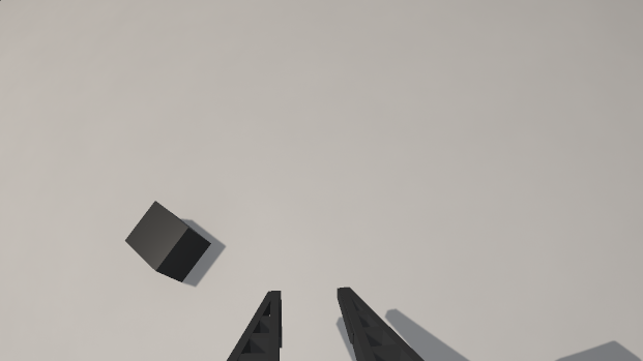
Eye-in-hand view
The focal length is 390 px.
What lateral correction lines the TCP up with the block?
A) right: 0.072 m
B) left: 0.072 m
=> B) left: 0.072 m
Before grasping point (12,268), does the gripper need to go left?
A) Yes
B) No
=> A) Yes
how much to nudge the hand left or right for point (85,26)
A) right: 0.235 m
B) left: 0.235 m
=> B) left: 0.235 m
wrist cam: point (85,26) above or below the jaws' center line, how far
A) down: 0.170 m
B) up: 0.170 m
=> B) up: 0.170 m
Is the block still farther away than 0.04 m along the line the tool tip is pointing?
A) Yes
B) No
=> A) Yes
